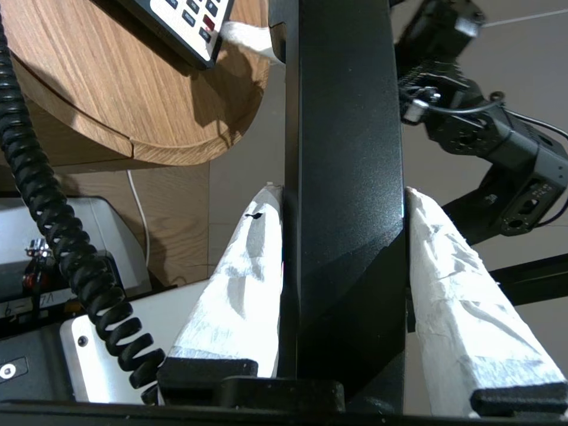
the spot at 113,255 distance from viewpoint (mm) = 708
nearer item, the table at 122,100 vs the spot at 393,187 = spot at 393,187
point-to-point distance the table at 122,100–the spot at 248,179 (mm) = 929
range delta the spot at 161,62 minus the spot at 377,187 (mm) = 264
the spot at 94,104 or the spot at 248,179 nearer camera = spot at 94,104
